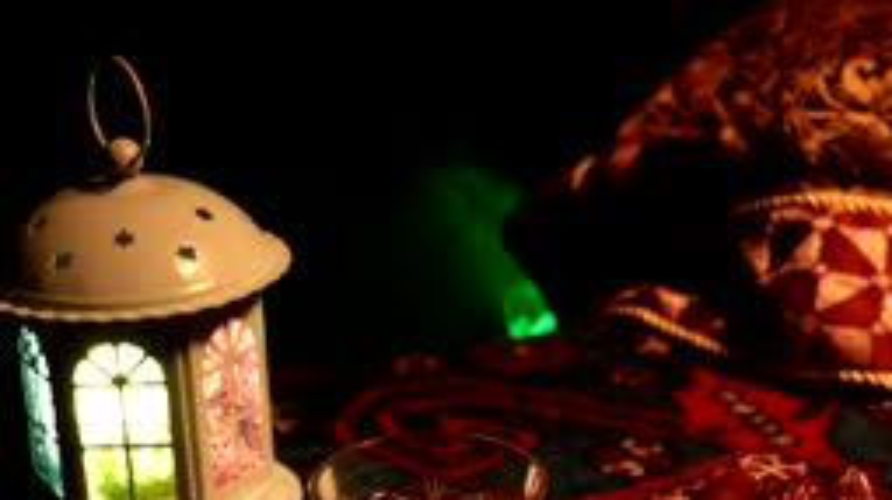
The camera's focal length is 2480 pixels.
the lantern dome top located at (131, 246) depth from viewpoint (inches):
31.2
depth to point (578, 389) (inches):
39.0
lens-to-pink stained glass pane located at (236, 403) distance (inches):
32.8
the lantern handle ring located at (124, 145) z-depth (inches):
31.5
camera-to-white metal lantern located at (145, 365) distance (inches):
31.5
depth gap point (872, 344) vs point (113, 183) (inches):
7.2
